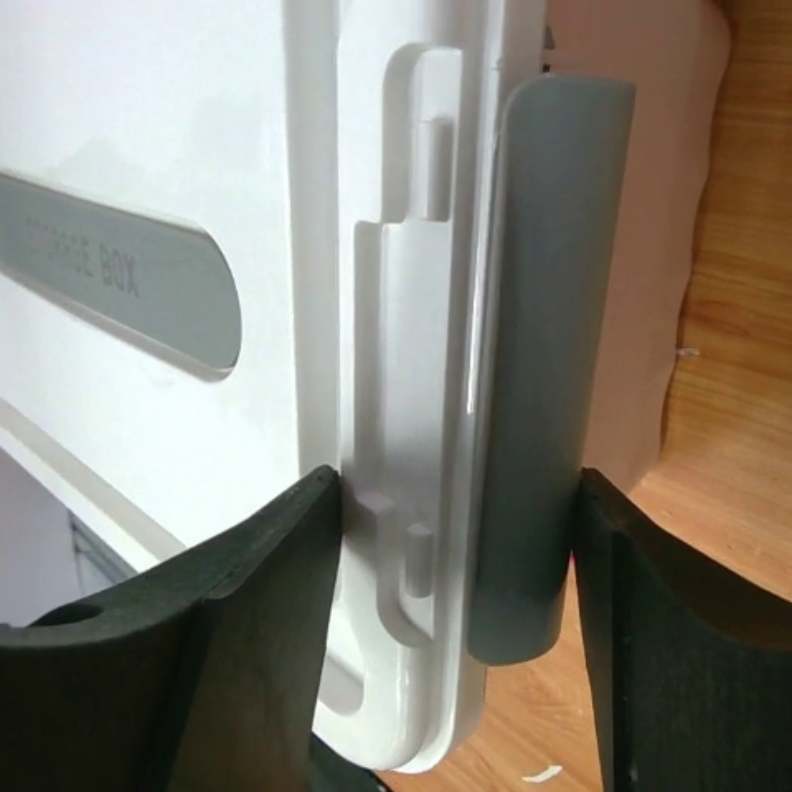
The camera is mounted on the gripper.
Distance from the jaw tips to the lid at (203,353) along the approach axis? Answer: 3.4 centimetres.
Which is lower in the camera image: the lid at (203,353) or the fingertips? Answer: The fingertips.
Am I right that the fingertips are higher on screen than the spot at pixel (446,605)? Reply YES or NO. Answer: YES.
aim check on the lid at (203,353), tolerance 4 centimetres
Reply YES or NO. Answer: NO.
